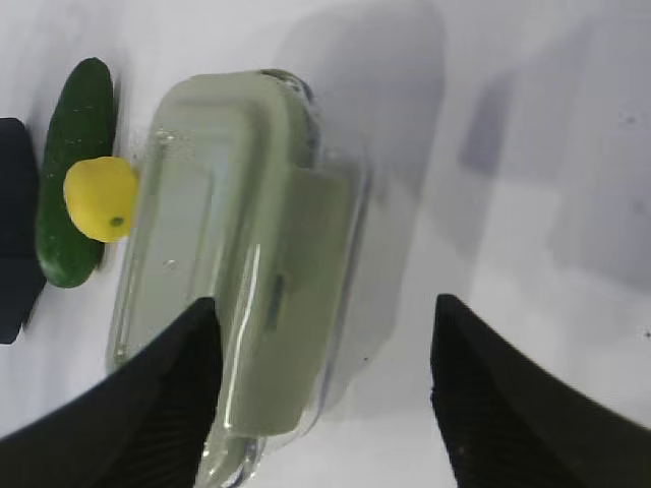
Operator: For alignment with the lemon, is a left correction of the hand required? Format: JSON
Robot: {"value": true}
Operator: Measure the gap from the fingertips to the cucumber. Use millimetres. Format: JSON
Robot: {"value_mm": 319}
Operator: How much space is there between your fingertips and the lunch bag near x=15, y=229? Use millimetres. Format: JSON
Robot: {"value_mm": 415}
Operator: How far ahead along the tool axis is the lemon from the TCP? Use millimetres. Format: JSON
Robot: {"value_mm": 188}
